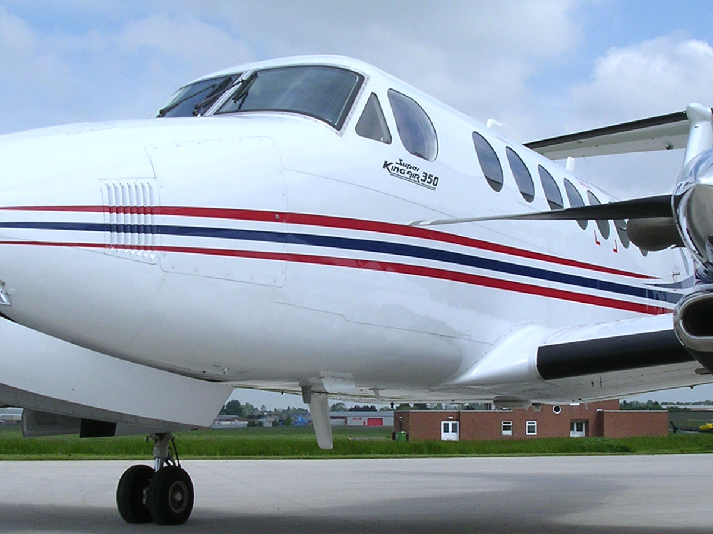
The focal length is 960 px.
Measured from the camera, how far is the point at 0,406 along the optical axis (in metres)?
6.48

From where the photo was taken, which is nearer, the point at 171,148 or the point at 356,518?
the point at 171,148

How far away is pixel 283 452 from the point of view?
26.8 metres

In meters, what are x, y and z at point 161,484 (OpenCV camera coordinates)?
(-1.96, 2.19, 9.67)

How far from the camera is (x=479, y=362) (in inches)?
285

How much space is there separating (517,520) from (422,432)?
35845 mm

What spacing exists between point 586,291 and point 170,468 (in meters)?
4.54

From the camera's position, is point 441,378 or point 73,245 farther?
point 441,378

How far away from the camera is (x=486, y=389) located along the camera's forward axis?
7.58 meters

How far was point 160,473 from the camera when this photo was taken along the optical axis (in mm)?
9718

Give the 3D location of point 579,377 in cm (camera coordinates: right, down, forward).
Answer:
(167, 83, 713)

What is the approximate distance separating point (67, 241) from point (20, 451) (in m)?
23.2

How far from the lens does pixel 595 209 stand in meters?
6.10

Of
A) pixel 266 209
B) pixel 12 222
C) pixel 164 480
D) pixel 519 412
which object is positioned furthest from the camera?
pixel 519 412

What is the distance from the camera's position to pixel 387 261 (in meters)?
6.33

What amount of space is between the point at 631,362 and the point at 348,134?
2.55m

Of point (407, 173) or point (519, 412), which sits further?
point (519, 412)

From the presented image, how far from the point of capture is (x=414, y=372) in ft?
22.5

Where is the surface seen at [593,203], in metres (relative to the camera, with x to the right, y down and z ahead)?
(2.45, -0.65, 9.86)

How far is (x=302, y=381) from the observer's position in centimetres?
673

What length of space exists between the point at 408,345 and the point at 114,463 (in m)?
16.9

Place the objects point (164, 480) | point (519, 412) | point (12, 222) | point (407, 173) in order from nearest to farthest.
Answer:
point (12, 222) → point (407, 173) → point (164, 480) → point (519, 412)

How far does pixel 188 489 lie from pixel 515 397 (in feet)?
12.3
